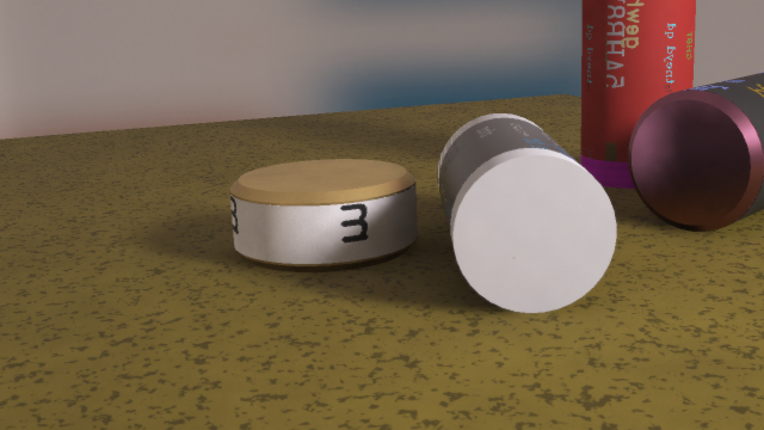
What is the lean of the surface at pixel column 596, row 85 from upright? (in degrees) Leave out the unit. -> 0
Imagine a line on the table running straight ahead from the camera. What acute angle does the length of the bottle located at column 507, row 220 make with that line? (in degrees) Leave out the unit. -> 1
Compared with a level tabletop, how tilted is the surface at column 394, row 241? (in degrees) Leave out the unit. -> 90
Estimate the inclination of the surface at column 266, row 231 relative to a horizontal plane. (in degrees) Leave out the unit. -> 90
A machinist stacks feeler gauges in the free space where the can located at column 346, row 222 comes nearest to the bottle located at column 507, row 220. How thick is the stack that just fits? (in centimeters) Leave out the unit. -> 1
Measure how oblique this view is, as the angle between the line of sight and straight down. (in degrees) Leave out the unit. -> 76
